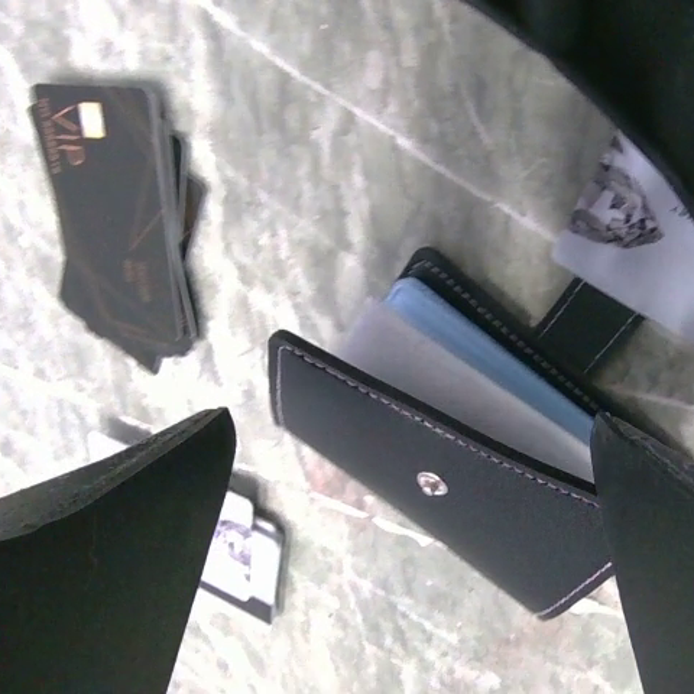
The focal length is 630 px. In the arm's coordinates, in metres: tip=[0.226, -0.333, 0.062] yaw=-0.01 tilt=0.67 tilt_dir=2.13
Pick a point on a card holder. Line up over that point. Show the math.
Card holder: at (503, 506)
Spot straight below the gripper: (453, 384)
Error right in the picture: about 0.018 m
Error up in the picture: about -0.029 m
Picture right, in the arm's axes = (cos(yaw), sin(yaw)) = (cos(-0.01), sin(-0.01)) = (1.000, -0.010)
Picture up, in the arm's axes = (-sin(yaw), cos(yaw)) = (0.010, 1.000)
Move = error right * picture right + error up * picture up = 0.018 * (1.000, -0.010) + (-0.029) * (0.010, 1.000) = (0.018, -0.029) m
Target = tip + move = (0.226, -0.333) + (0.018, -0.029) = (0.244, -0.362) m
Distance to move = sqrt(0.018^2 + (-0.029)^2) = 0.034 m
Lined up before the move (within 0.02 m)? 0.034 >= 0.02, so no
